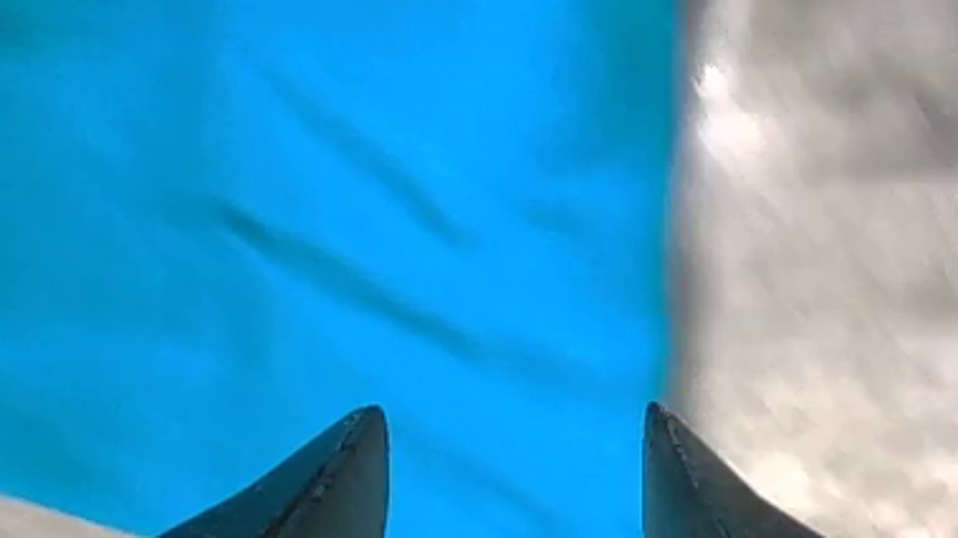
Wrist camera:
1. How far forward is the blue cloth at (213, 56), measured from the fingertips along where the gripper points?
About 8.7 centimetres.
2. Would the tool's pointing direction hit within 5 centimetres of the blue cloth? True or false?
False.
